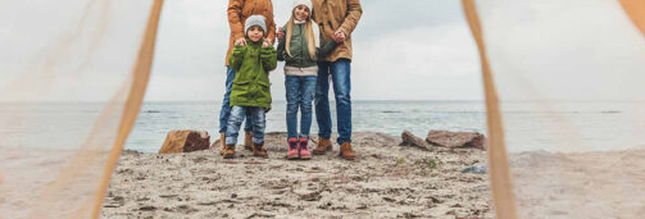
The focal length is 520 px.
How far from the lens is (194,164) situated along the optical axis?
13.4 ft

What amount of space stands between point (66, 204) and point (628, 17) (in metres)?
1.23

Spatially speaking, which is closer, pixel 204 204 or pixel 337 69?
pixel 204 204

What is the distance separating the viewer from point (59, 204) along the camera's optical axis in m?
1.15

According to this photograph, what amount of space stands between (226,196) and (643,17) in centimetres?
224

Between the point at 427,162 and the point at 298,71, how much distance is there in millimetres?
1318

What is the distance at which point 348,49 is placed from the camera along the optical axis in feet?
12.2

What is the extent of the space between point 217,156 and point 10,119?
10.8 feet

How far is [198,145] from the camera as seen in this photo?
5673 mm

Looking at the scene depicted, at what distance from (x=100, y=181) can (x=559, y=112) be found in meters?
0.96

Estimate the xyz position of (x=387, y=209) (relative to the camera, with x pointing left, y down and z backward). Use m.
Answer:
(-0.32, 0.48, -2.53)

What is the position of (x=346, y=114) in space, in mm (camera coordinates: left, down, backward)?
(-177, 37, -3803)

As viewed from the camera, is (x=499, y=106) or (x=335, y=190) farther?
(x=335, y=190)

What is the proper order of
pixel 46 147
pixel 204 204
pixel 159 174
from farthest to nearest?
pixel 159 174, pixel 204 204, pixel 46 147

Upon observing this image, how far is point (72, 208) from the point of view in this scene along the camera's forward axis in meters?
1.15

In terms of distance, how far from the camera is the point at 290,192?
2878mm

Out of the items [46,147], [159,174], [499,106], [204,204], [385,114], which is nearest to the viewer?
[499,106]

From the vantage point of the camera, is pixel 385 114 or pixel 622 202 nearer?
pixel 622 202

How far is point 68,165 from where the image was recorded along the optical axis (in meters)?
1.15

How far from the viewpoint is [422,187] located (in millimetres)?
3107

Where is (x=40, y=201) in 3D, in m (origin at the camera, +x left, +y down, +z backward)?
(0.62, 0.20, -1.15)

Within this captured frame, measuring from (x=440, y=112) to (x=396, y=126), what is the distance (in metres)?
11.9

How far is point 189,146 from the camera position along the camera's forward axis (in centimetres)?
553
